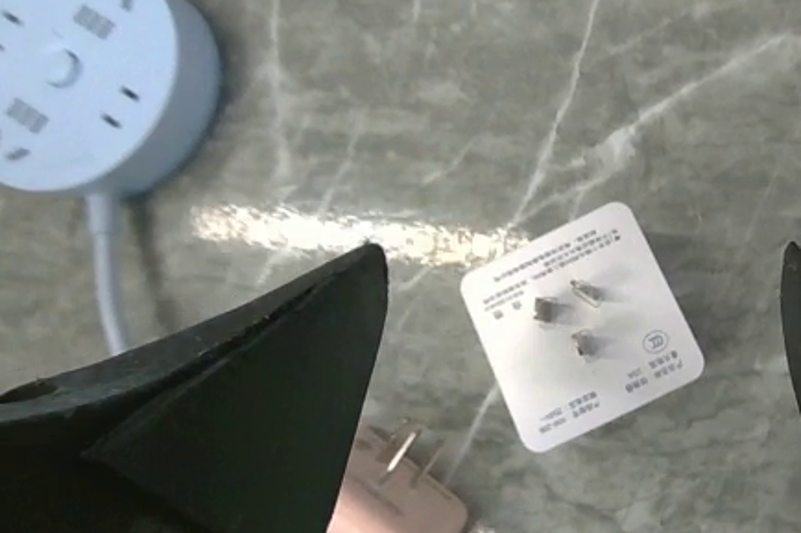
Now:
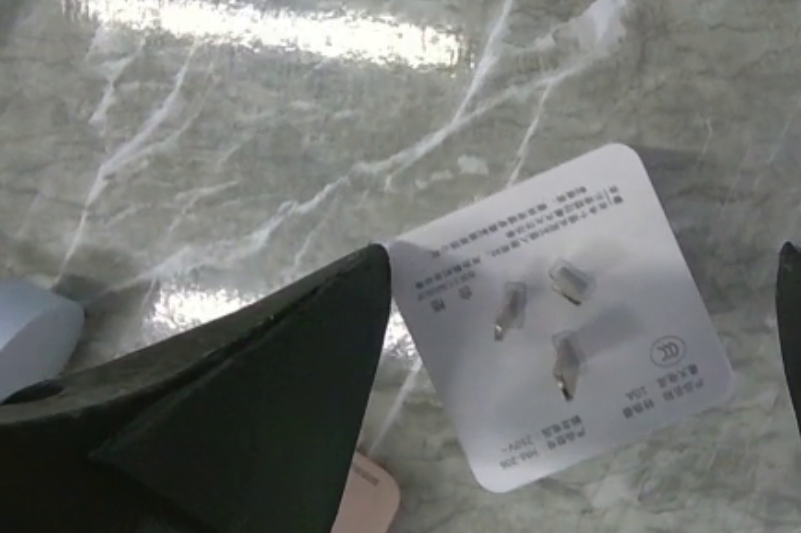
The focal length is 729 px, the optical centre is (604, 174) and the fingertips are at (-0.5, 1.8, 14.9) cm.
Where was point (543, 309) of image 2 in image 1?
[570, 315]
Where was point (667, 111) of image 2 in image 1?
[667, 206]
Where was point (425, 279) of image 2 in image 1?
[489, 297]
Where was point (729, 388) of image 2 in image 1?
[701, 369]
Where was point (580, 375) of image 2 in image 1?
[594, 360]
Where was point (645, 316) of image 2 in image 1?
[639, 317]
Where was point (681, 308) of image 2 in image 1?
[665, 313]
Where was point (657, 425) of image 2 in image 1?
[651, 396]
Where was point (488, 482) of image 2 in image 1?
[531, 443]
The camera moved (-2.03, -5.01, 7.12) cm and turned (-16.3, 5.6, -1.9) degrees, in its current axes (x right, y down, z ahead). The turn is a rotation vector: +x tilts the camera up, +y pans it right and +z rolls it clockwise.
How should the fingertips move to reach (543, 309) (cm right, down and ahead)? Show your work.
Same point in image 1: (570, 315)
Lens distortion: small
Corrected for the turn = (570, 315) rotated by (16.3, -5.6, 1.9) degrees = (497, 104)
Disparity in y = 104 − 309 = -205 px
Pixels from centre = 104 − 174 = -70 px
Depth = (focal length × move down − pixels from centre × move ahead) ÷ disparity = (729 × (-5.01) − (-70) × 7.12) ÷ (-205) = (-3652.29 − (-498.4)) ÷ (-205) = -3153.89 ÷ (-205) = 15.4 cm
Right of the camera = (x − centre x) × depth ÷ focal length = (543 − 604) × 15.4 ÷ 729 = -1.3 cm
Down from the camera = (y − centre y) × depth ÷ focal length = (309 − 174) × 15.4 ÷ 729 = 2.9 cm
Offset = (right, down, depth) − fingertips = (-1.3, 2.9, 15.4) − (-0.5, 1.8, 14.9) = (-0.8, 1.1, 0.5) cm
If I closed now, would that point be between the fingertips? maybe
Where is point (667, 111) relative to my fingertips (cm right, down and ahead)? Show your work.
Same point in image 1: (667, 206)
Lens distortion: small
Corrected for the turn = (667, 206) rotated by (16.3, -5.6, 1.9) degrees = (598, -4)
Disparity in y = -4 − 111 = -115 px
Pixels from centre = -4 − 174 = -178 px
Depth = (focal length × move down − pixels from centre × move ahead) ÷ disparity = (729 × (-5.01) − (-178) × 7.12) ÷ (-115) = (-3652.29 − (-1267.36)) ÷ (-115) = -2384.93 ÷ (-115) = 20.7 cm
Right of the camera = (x − centre x) × depth ÷ focal length = (667 − 604) × 20.7 ÷ 729 = 1.8 cm
Down from the camera = (y − centre y) × depth ÷ focal length = (111 − 174) × 20.7 ÷ 729 = -1.8 cm
Offset = (right, down, depth) − fingertips = (1.8, -1.8, 20.7) − (-0.5, 1.8, 14.9) = (2.3, -3.6, 5.8) cm
If I closed now, would that point be between the fingertips? no
